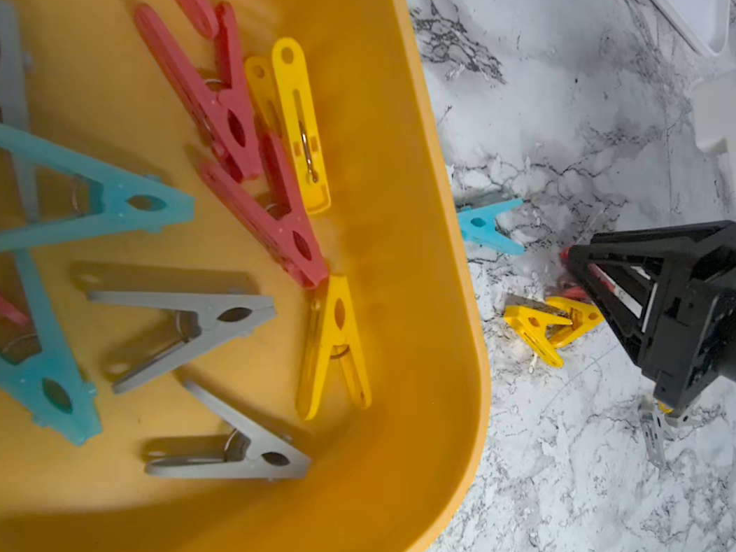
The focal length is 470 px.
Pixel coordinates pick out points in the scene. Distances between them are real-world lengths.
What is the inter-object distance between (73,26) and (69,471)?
0.124 meters

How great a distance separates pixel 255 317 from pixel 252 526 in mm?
71

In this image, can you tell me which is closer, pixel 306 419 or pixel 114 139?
pixel 114 139

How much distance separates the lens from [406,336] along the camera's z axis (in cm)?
18.3

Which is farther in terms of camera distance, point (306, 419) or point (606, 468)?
point (606, 468)

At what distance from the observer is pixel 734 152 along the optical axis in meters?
0.180

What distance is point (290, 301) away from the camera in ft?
0.620

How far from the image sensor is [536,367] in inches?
10.87

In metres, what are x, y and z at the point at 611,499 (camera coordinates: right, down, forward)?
(0.183, 0.157, 0.320)

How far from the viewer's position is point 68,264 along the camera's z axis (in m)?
0.152

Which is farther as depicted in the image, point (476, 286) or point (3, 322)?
point (476, 286)

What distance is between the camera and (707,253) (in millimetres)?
193

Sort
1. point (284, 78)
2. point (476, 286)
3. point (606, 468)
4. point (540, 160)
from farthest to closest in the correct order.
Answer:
point (606, 468)
point (540, 160)
point (476, 286)
point (284, 78)

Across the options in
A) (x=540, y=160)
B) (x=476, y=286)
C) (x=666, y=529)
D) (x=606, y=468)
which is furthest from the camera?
(x=666, y=529)

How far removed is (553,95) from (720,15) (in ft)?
0.929

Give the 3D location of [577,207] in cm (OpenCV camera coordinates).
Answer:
(14.0, -4.2, 30.3)

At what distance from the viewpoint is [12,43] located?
14.1 cm

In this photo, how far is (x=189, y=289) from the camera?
6.68 inches

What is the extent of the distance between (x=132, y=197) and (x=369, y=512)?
124 mm

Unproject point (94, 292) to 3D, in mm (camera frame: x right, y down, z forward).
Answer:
(-81, 6, 150)

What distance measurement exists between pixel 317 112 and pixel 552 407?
216mm

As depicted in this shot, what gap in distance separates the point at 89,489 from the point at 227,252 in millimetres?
83

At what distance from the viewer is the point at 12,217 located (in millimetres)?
145
